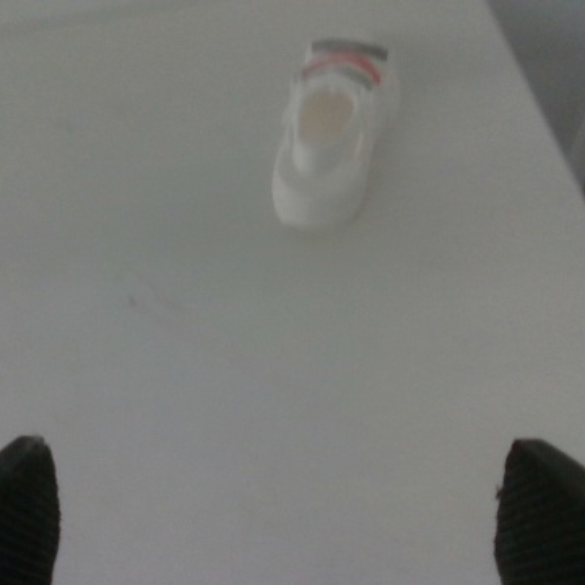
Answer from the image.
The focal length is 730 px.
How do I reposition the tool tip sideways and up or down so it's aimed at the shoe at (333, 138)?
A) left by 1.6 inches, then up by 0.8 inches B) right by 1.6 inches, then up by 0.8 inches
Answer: B) right by 1.6 inches, then up by 0.8 inches
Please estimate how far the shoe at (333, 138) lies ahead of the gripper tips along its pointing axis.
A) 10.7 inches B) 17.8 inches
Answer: A) 10.7 inches
